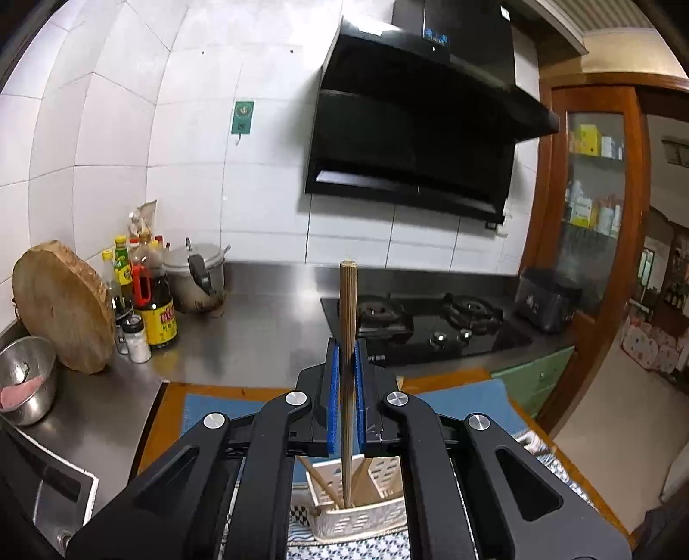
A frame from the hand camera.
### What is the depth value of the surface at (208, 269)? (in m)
About 0.706 metres from the camera.

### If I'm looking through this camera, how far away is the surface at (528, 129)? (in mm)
About 760 millimetres.

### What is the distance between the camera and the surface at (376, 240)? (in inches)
41.1 inches or so.

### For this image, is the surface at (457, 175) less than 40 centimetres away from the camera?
No

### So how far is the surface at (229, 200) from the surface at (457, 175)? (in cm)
About 88.2 centimetres.

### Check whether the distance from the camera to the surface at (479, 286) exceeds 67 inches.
No

